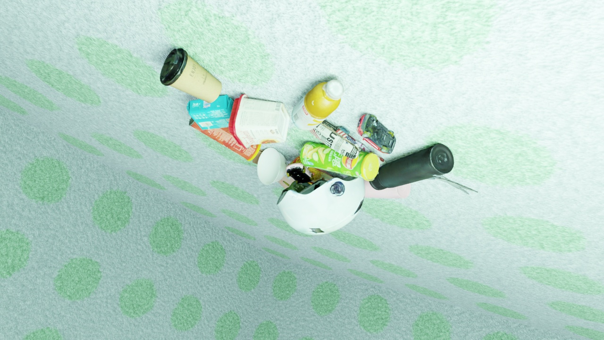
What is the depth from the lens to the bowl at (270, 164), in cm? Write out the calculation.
Edge pixels: (270, 147), (270, 184)
Real size parallel to the image plane ≈ 11.9 cm
Apparent size = 184 − 147 = 37 px
Focal length ≈ 430 px
Depth = focal length × real size / apparent size = 430 × 11.9 / 37 = 138.3 cm
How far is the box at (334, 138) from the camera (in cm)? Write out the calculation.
Edge pixels: (316, 126), (356, 157)
Real size parallel to the image plane ≈ 12.3 cm
Apparent size = √((356 − 316)² + (157 − 126)²) = 51 px
Depth = focal length × real size / apparent size = 430 × 12.3 / 51 = 103.7 cm
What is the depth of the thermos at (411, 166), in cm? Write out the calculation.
Edge pixels: (369, 182), (452, 154)
Real size parallel to the image plane ≈ 21.4 cm
Apparent size = √((452 − 369)² + (182 − 154)²) = 88 px
Depth = focal length × real size / apparent size = 430 × 21.4 / 88 = 104.6 cm
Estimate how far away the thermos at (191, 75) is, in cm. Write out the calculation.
Edge pixels: (163, 64), (221, 88)
Real size parallel to the image plane ≈ 14.8 cm
Apparent size = √((221 − 163)² + (88 − 64)²) = 63 px
Depth = focal length × real size / apparent size = 430 × 14.8 / 63 = 101.0 cm
